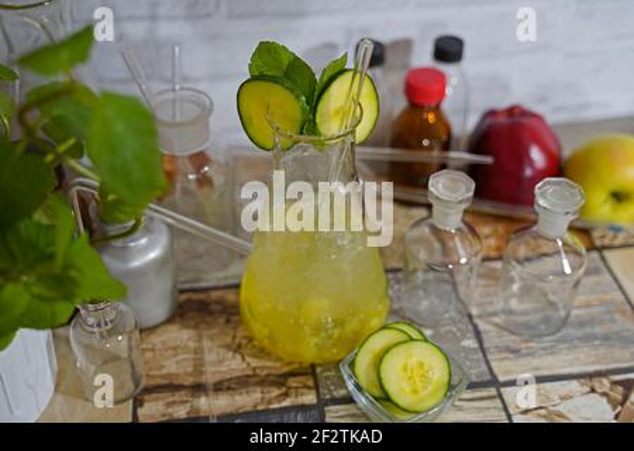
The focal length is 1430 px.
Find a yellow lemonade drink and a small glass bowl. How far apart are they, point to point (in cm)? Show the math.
Yellow lemonade drink: at (313, 293), depth ≈ 99.1 cm
Small glass bowl: at (416, 417), depth ≈ 97.3 cm
Gap across the image ≈ 10.9 cm
Depth gap = 99.1 - 97.3 = 1.8 cm
Total distance = √(gap across the image² + depth gap²) = √(10.9² + 1.8²) = 11.0 cm
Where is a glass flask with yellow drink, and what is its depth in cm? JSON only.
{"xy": [314, 258], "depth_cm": 98.6}
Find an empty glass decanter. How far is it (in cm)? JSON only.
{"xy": [543, 264], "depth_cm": 109.4}
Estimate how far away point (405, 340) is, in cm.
98.4
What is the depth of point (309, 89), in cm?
92.8
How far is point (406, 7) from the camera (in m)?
1.14
